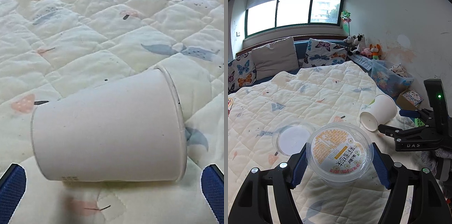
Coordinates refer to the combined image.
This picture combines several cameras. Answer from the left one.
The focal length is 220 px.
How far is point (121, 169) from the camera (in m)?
0.12
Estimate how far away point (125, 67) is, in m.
0.23
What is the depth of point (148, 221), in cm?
13.0
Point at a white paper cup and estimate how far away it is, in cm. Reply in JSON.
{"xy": [110, 133], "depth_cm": 11.4}
